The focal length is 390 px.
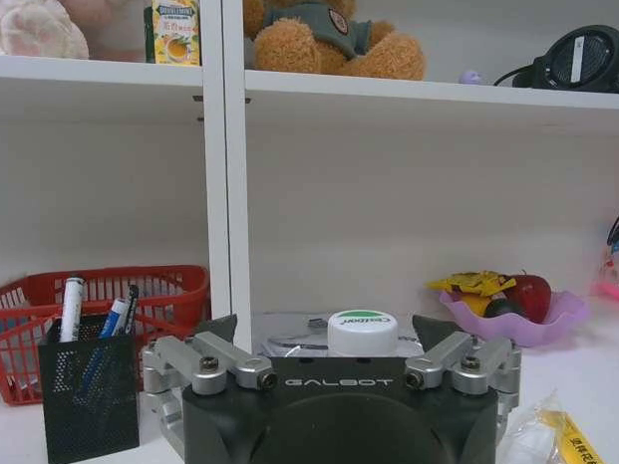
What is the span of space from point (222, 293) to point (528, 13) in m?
0.733

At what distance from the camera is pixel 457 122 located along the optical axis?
0.580 metres

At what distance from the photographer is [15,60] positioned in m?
0.316

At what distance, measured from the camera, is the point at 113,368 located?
33.7 centimetres

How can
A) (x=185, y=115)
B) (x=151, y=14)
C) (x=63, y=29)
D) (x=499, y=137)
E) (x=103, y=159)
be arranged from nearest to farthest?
(x=63, y=29) < (x=151, y=14) < (x=185, y=115) < (x=103, y=159) < (x=499, y=137)

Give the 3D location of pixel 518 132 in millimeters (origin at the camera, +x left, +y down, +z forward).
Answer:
(-372, -177, 692)

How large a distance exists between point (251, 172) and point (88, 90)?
280 millimetres

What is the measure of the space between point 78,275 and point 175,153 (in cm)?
22.4

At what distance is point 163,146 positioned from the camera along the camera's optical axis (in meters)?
0.572

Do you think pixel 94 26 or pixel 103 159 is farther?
pixel 103 159

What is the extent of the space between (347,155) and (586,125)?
0.380m

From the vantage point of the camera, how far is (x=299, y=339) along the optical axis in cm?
49.6

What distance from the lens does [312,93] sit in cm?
38.2

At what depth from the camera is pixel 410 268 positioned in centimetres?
70.5

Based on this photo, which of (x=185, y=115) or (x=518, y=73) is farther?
(x=518, y=73)

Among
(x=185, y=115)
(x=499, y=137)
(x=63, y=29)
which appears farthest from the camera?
(x=499, y=137)

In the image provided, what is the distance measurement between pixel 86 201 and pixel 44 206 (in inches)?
2.15

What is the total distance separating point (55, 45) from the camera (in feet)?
1.133

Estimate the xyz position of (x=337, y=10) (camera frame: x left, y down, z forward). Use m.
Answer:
(-0.037, -0.296, 0.518)

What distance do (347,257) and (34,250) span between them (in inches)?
18.64

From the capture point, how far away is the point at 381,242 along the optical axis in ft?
2.246

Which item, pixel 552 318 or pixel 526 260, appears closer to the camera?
pixel 552 318

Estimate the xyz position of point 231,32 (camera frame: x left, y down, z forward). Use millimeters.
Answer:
(71, -184, 357)
